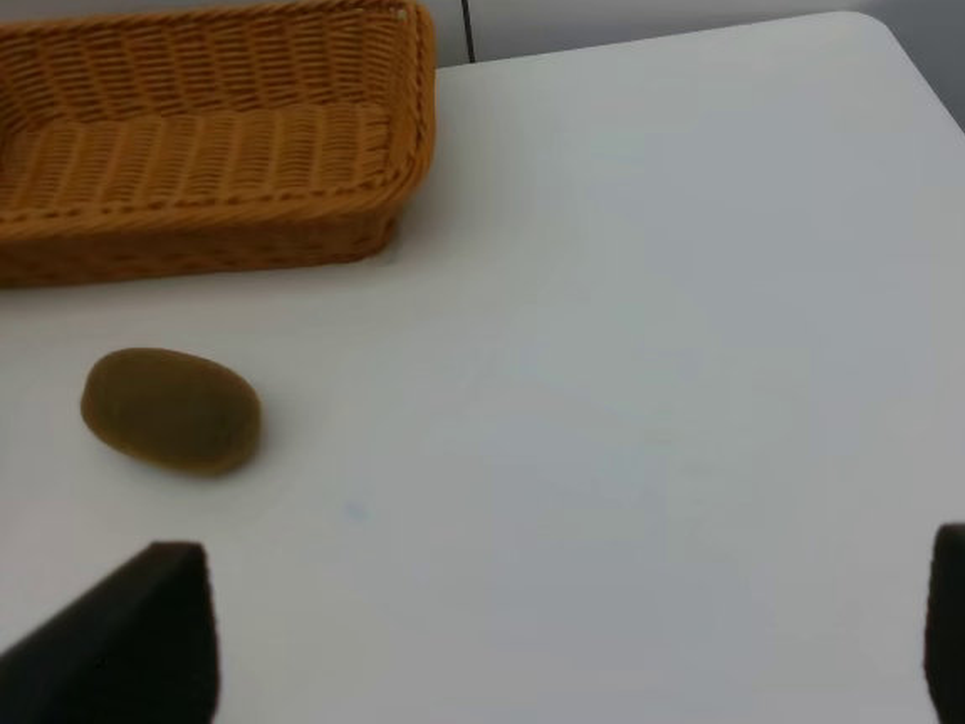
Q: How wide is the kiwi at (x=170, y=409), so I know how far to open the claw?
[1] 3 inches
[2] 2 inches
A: 2
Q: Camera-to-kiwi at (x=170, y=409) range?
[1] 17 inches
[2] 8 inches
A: 1
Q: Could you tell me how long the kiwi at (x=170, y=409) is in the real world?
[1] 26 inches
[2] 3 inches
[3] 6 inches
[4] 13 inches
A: 2
